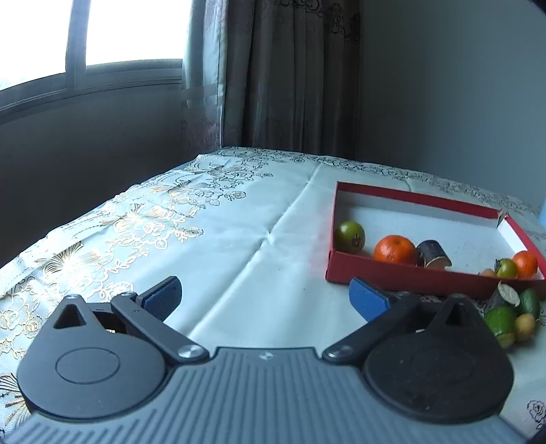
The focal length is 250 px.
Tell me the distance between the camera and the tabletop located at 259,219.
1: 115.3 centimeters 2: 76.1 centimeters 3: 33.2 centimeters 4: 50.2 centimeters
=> 3
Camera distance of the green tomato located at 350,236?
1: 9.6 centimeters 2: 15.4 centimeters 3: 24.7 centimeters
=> 3
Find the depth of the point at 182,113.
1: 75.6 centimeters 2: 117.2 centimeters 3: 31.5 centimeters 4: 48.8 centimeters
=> 1
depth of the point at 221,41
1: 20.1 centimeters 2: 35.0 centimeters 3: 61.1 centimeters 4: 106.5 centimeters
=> 3
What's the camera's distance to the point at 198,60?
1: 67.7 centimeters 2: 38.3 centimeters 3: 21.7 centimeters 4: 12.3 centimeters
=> 1
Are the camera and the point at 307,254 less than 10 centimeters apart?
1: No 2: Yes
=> 1
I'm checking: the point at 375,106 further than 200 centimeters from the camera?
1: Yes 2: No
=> 2
